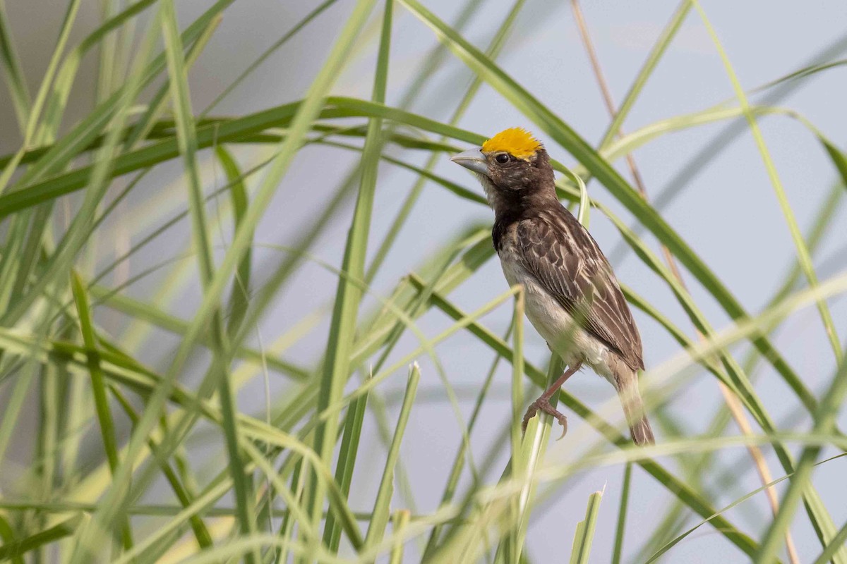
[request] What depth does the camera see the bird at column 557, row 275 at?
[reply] 463 millimeters
